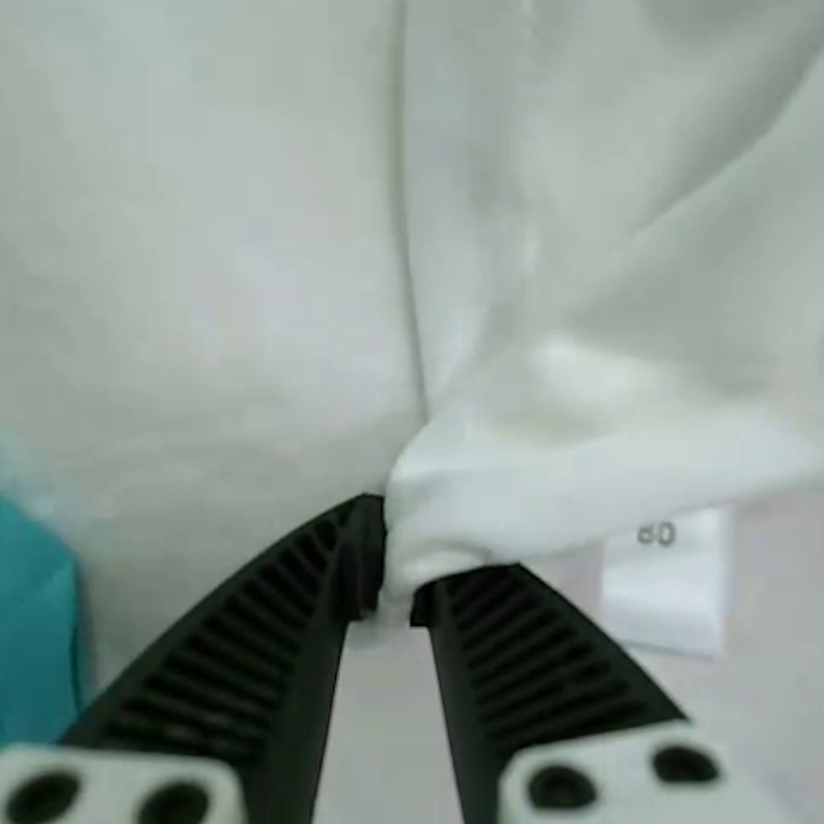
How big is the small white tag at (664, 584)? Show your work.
Real size ≈ 2.1 cm
Edges: (661, 647), (669, 520)
Size in pixels = √((669 - 661)² + (647 - 520)²) = 127 px
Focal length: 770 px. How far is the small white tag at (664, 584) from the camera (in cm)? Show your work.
Depth = focal length · real size / size in pixels = 770 · 2.1 / 127 = 12.7 cm
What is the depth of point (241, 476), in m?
0.123
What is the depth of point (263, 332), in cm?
11.6
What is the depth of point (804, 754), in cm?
12.7
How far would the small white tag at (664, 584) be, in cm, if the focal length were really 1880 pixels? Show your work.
Depth = focal length · real size / size in pixels = 1880 · 2.1 / 127 = 31.1 cm
